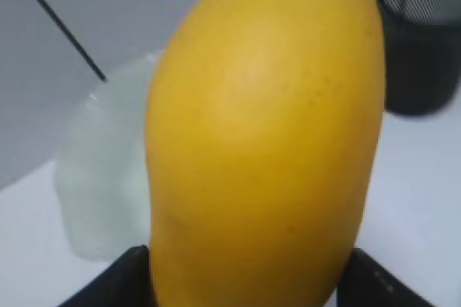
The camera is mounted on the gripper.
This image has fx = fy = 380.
Q: Tell me how much farther the gripper must advance to line up with the plate near (104, 187). In cm, please.
A: Around 20.4 cm forward.
Q: What is the two-direction offset between the gripper axis and the mango near (258, 155), in cm?
A: Shift 0.2 cm right and 5.3 cm up.
Q: In which lateral direction, left or right, does the plate near (104, 187) sit relative to the gripper?
A: Confirmed: left.
